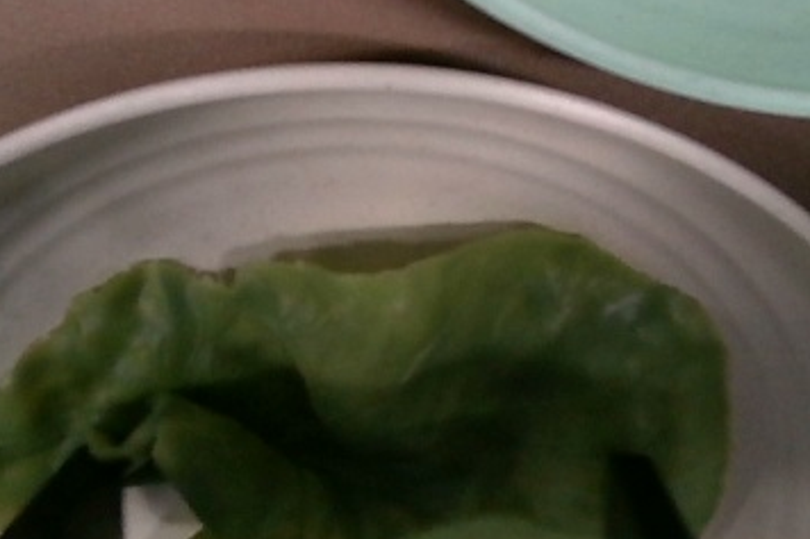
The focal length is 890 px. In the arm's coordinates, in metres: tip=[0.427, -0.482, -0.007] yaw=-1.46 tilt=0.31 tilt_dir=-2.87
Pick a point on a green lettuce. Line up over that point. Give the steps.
Green lettuce: pixel (385, 442)
Going straight down, the gripper lands at: (365, 502)
Gap right in the image ≈ 0.004 m
Gap up in the image ≈ 0.026 m
Image right, in the arm's axes = (cos(yaw), sin(yaw)) = (cos(-1.46), sin(-1.46)) = (0.111, -0.994)
Image up, in the arm's axes = (-sin(yaw), cos(yaw)) = (0.994, 0.111)
Move = gap right × image right + gap up × image up = 0.004 × (0.111, -0.994) + 0.026 × (0.994, 0.111) = (0.026, -0.001) m
Goal = tip + move = (0.427, -0.482) + (0.026, -0.001) = (0.453, -0.483) m
Distance to move = √(0.026² + (-0.001)²) = 0.026 m
Lined up before the move (within 0.02 m)? 0.026 ≥ 0.02, so no
